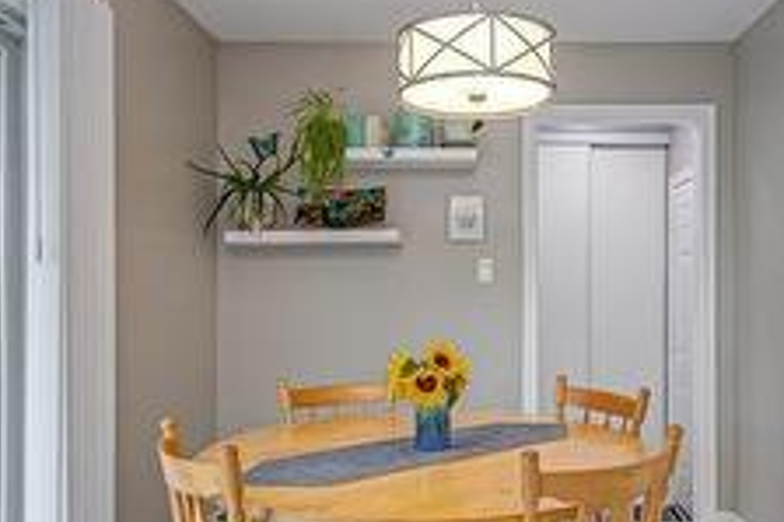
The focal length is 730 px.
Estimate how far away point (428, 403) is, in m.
2.158
